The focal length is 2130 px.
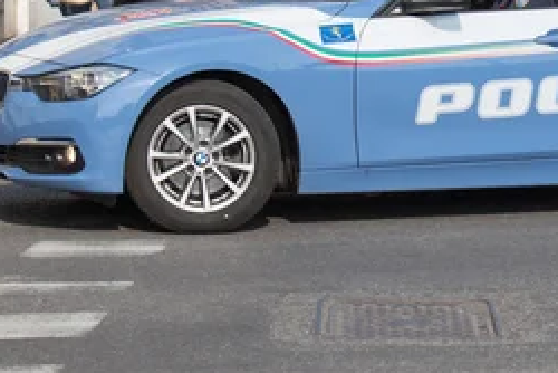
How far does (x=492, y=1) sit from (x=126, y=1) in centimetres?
292

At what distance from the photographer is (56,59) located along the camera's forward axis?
968 cm

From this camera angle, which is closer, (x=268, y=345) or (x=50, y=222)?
(x=268, y=345)

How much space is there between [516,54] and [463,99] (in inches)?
13.7

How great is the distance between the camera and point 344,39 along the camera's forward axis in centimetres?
973

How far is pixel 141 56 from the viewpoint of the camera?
951 cm

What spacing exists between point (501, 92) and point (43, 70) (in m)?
2.11

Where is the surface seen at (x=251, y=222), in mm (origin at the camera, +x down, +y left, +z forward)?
(169, 131, 10137)

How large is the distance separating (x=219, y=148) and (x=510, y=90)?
1.39 meters

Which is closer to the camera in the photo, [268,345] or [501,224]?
[268,345]

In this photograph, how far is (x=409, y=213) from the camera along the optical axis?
10.5m

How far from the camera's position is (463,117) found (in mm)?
9873

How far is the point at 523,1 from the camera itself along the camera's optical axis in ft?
33.5

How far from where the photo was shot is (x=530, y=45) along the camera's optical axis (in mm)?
9969

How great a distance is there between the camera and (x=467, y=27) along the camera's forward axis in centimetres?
990

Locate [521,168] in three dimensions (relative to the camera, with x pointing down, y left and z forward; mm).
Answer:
(-83, -1144, 10043)

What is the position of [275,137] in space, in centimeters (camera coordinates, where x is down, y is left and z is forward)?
(-22, 2, 971)

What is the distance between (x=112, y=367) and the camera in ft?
23.3

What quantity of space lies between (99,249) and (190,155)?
0.61 meters

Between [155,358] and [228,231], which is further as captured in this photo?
[228,231]

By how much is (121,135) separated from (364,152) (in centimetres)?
112
